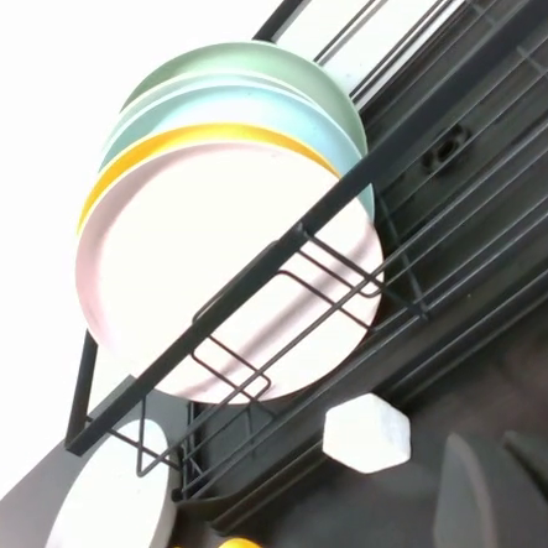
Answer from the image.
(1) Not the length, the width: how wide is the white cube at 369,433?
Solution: 4.9 centimeters
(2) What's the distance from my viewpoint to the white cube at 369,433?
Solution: 41.7 centimeters
